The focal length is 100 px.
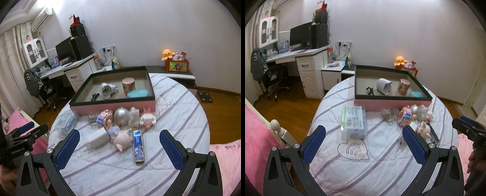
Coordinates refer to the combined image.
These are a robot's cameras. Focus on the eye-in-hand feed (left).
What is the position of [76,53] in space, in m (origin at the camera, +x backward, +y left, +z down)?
(-1.216, 0.647, -0.676)

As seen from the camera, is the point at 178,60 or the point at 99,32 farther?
the point at 99,32

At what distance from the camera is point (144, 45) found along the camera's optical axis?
1.23 m

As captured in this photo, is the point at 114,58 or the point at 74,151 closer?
the point at 74,151

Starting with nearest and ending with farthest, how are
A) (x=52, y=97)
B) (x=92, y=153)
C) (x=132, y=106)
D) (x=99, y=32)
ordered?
1. (x=92, y=153)
2. (x=132, y=106)
3. (x=99, y=32)
4. (x=52, y=97)

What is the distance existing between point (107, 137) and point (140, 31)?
4.617 ft

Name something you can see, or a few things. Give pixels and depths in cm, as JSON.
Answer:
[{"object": "orange plush", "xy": [167, 54], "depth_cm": 104.2}, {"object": "white plug adapter", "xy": [106, 90], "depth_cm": 35.3}, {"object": "copper tin", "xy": [129, 84], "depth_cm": 32.8}, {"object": "teal oval case", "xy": [137, 93], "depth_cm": 29.6}, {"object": "silver ball", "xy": [121, 116], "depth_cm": 24.4}, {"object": "blue lighter", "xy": [138, 146], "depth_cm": 18.7}]

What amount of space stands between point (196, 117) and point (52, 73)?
1.88 metres

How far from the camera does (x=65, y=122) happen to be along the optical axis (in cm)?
26.0

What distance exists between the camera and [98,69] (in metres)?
1.53

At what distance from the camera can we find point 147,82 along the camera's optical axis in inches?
15.87

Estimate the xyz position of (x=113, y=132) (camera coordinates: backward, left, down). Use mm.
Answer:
(-203, 16, 76)

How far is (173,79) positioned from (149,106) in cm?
99.8

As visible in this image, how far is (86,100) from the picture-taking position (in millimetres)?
384

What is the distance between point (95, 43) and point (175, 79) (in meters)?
1.34

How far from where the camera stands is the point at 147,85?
385 millimetres

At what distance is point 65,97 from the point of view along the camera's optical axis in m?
1.85

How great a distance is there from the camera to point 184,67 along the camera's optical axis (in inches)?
40.09
